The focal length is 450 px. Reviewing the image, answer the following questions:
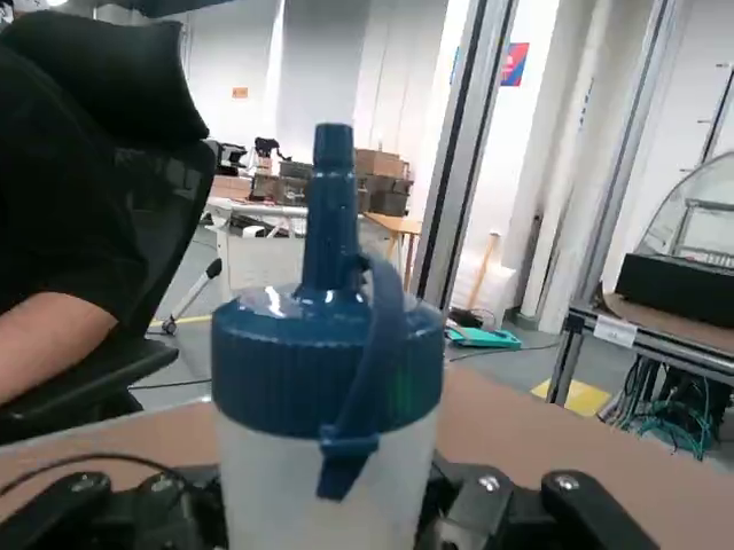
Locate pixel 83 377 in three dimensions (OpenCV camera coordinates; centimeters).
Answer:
(-33.3, 11.4, 51.0)

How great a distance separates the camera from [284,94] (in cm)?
550.4

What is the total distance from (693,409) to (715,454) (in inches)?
9.15

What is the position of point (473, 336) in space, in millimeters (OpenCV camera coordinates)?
(679, 375, 2942)

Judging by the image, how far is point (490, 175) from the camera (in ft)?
11.00

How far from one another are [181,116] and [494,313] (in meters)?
2.92

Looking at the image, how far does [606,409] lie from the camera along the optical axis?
2.29 meters

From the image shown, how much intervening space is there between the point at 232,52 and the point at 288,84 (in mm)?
1125

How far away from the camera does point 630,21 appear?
3171 millimetres

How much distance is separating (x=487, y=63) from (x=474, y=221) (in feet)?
10.07

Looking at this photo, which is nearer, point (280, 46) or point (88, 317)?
point (88, 317)

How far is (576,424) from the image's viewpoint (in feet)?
1.35

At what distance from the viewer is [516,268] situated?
3558 millimetres

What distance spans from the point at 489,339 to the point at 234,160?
191.5cm

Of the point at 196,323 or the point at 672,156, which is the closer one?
the point at 196,323

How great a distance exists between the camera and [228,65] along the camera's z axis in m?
5.95

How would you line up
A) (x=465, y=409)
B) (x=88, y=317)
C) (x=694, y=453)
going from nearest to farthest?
(x=465, y=409), (x=88, y=317), (x=694, y=453)

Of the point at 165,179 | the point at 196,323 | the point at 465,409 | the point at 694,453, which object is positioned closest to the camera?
the point at 465,409

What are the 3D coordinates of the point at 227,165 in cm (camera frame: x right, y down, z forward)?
(-68.4, -54.7, 211.7)

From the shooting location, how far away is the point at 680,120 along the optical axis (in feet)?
10.24

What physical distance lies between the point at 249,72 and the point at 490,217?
4.08 meters

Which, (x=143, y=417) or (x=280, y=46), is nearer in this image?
(x=143, y=417)

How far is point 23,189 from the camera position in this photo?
1.703 feet
